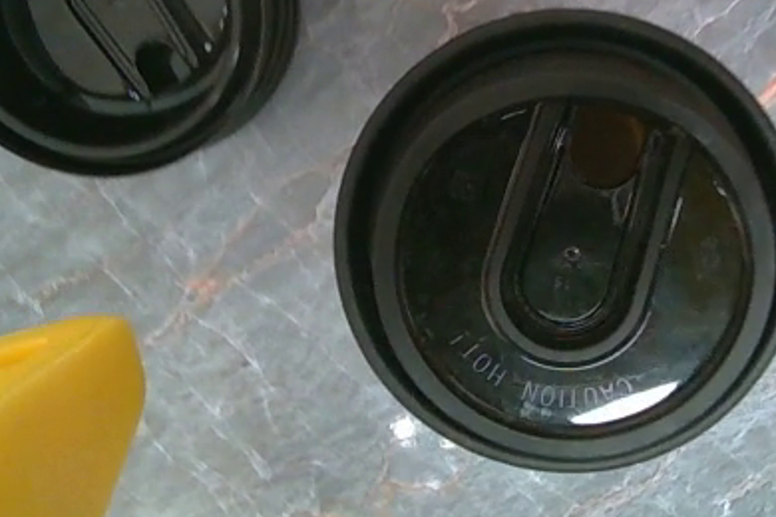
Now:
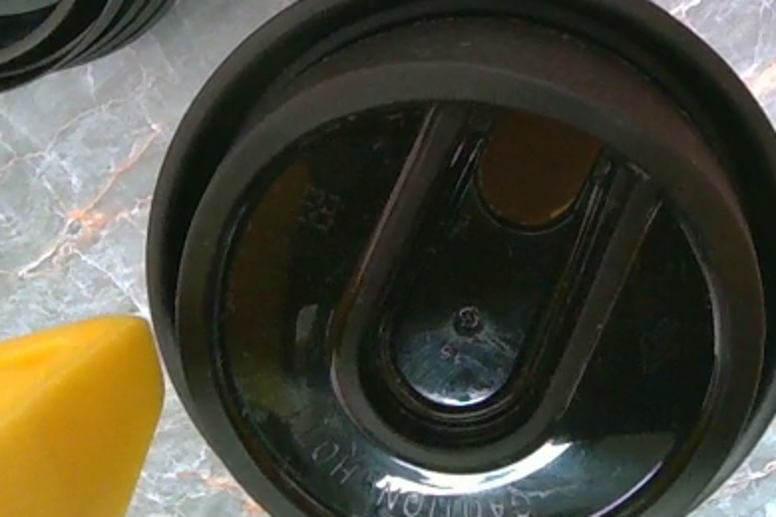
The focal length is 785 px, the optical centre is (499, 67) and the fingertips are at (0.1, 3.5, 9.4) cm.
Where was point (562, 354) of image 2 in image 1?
[640, 270]
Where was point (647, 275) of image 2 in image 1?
[692, 208]
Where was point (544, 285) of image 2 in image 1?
[620, 225]
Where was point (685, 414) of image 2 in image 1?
[729, 306]
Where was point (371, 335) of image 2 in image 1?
[506, 275]
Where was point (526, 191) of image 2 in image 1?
[600, 162]
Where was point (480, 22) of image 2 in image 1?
[553, 53]
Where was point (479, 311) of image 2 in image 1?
[578, 249]
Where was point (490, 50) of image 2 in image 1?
[571, 63]
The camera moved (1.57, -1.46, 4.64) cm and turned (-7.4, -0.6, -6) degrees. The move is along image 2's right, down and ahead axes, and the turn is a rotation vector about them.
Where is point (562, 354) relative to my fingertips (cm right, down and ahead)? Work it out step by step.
In image 1: (640, 270)
Lens distortion: small
Corrected for the turn = (640, 270) rotated by (7.4, 0.6, 6) degrees = (629, 179)
Shift in y = 179 - 354 = -175 px
Pixels from centre = 179 - 67 = 112 px
Depth = (focal length * move down - pixels from centre * move ahead) / shift = (785 * (-1.46) - 112 * 4.64) / (-175) = (-1146.1 - 519.68) / (-175) = -1665.78 / (-175) = 9.5 cm
Right of the camera = (x - centre x) * depth / focal length = (562 - 499) * 9.5 / 785 = 0.8 cm
Down from the camera = (y - centre y) * depth / focal length = (354 - 67) * 9.5 / 785 = 3.5 cm
From the fingertips = (right, down, depth) - fingertips = (0.8, 3.5, 9.5) - (0.1, 3.5, 9.4) = (0.7, 0.0, 0.1) cm
Between the fingers? yes
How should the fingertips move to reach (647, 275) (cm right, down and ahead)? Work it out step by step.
In image 1: (692, 208)
Lens distortion: small
Corrected for the turn = (692, 208) rotated by (7.4, 0.6, 6) degrees = (687, 125)
Shift in y = 125 - 275 = -150 px
Pixels from centre = 125 - 67 = 58 px
Depth = (focal length * move down - pixels from centre * move ahead) / shift = (785 * (-1.46) - 58 * 4.64) / (-150) = (-1146.1 - 269.12) / (-150) = -1415.22 / (-150) = 9.4 cm
Right of the camera = (x - centre x) * depth / focal length = (647 - 499) * 9.4 / 785 = 1.8 cm
Down from the camera = (y - centre y) * depth / focal length = (275 - 67) * 9.4 / 785 = 2.5 cm
From the fingertips = (right, down, depth) - fingertips = (1.8, 2.5, 9.4) - (0.1, 3.5, 9.4) = (1.7, -1.0, 0.0) cm
Between the fingers? maybe
